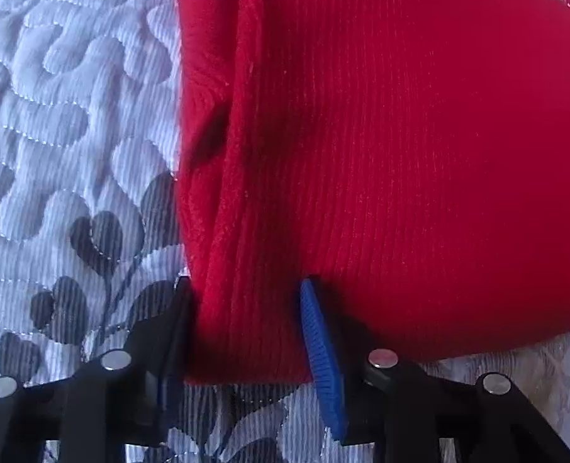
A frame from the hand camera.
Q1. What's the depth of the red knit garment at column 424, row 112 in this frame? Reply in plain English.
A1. From the viewpoint of this photo, the red knit garment at column 424, row 112 is 144 millimetres away.

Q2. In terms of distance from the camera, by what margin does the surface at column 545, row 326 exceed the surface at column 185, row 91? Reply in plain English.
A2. Subtracting the depth of the surface at column 185, row 91 from that of the surface at column 545, row 326 gives 27 millimetres.

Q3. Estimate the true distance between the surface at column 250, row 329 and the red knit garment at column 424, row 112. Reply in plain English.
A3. Taking depth into account, the surface at column 250, row 329 and the red knit garment at column 424, row 112 are 106 millimetres apart.

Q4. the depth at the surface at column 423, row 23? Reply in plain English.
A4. The surface at column 423, row 23 sits 155 millimetres from the camera.

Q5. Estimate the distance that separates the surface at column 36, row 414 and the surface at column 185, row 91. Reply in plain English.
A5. In the real scene, the surface at column 36, row 414 and the surface at column 185, row 91 are separated by 104 millimetres, point to point.

